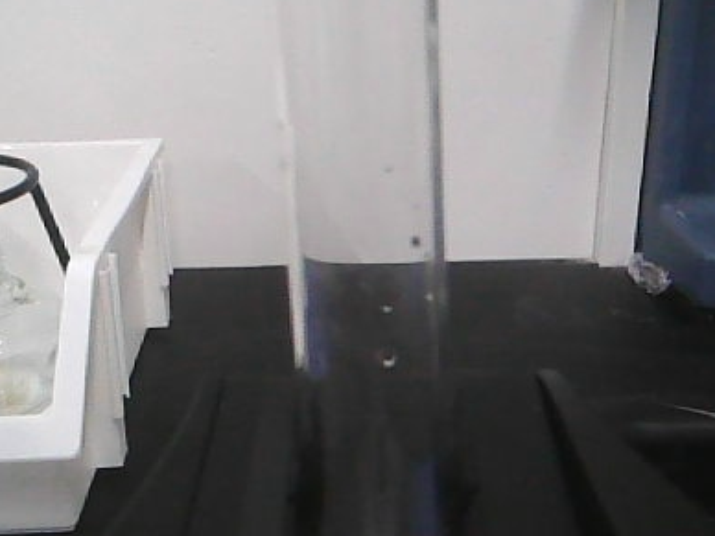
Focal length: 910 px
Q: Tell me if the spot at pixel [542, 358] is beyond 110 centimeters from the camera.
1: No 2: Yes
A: 1
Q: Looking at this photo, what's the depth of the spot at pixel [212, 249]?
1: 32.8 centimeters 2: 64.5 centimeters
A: 2
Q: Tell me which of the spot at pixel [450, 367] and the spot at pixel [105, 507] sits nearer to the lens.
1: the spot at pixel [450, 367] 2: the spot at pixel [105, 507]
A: 2
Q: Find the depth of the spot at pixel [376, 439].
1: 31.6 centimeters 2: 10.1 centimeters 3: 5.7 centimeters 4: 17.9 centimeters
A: 2
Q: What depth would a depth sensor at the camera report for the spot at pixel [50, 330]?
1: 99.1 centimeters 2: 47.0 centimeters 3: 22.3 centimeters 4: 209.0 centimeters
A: 2
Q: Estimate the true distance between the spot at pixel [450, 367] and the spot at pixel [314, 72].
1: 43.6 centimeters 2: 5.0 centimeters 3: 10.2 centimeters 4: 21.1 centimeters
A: 1
